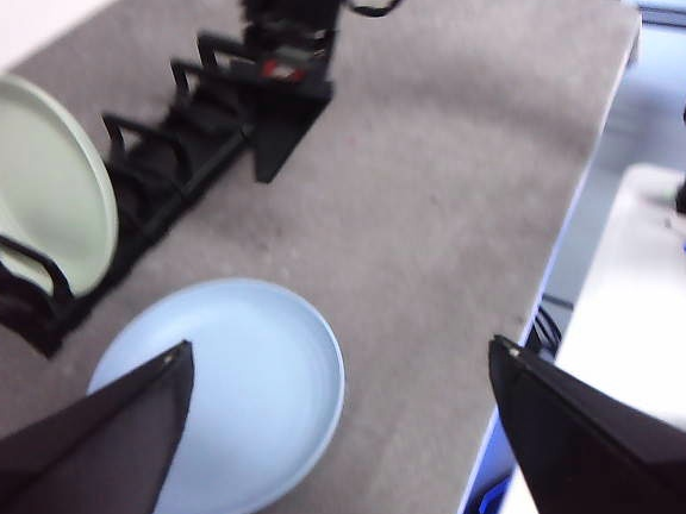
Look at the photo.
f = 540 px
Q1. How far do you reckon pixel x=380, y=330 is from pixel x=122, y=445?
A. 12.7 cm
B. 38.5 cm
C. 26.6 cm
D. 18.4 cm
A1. B.

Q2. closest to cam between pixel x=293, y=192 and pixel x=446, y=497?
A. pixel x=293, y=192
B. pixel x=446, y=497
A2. B.

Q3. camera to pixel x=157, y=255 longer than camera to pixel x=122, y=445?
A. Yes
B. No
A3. A.

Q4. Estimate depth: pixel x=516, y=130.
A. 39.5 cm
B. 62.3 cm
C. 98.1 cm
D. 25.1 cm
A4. B.

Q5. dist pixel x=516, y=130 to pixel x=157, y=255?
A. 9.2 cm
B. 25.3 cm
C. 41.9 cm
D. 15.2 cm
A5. C.

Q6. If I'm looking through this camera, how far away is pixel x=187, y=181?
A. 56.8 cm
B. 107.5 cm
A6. A.

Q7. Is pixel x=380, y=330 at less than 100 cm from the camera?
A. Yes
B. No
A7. A.

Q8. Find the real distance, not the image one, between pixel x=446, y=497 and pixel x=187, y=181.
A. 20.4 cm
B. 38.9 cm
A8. B.

